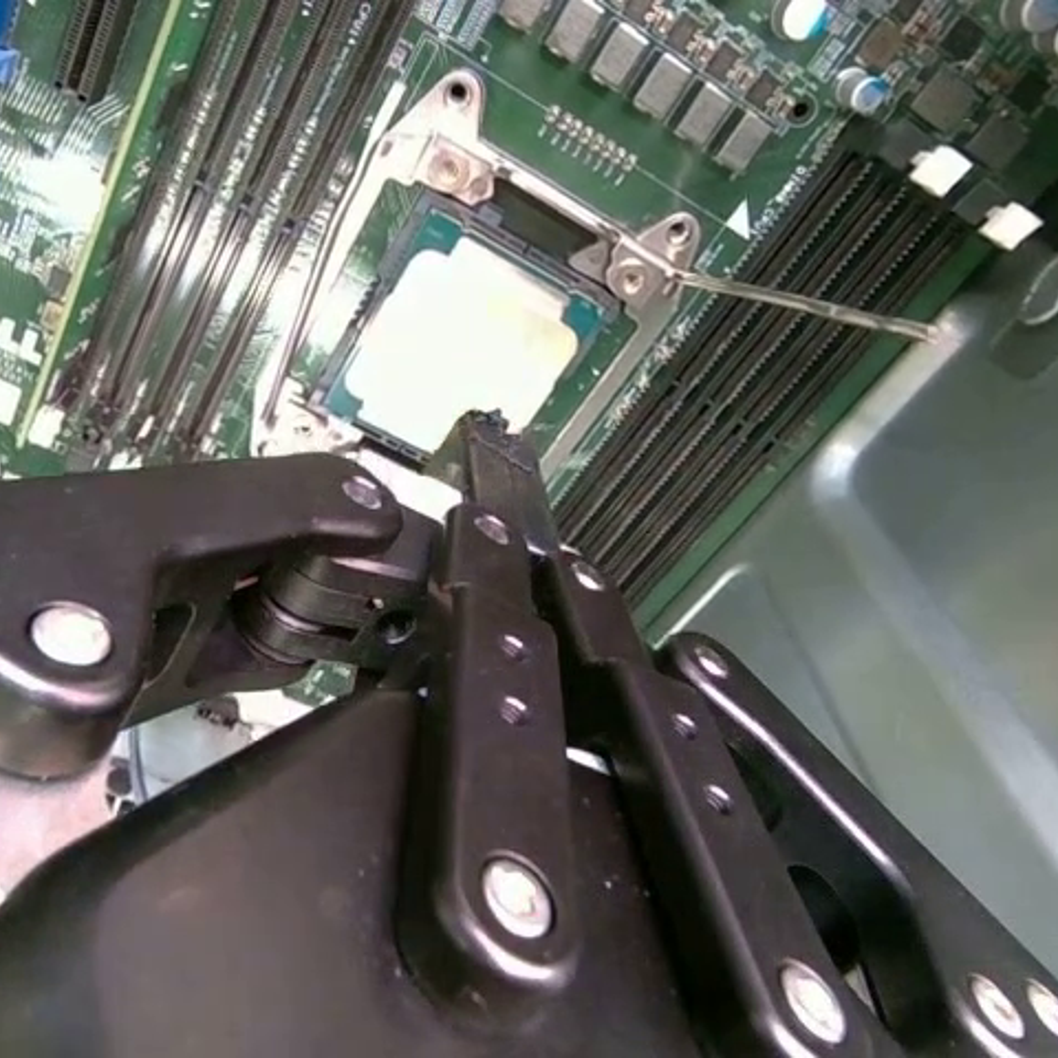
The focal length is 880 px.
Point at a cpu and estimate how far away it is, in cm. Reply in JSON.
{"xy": [459, 340], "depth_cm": 19.6}
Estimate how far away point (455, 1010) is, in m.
0.060
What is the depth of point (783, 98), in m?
0.174
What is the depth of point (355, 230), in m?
0.189
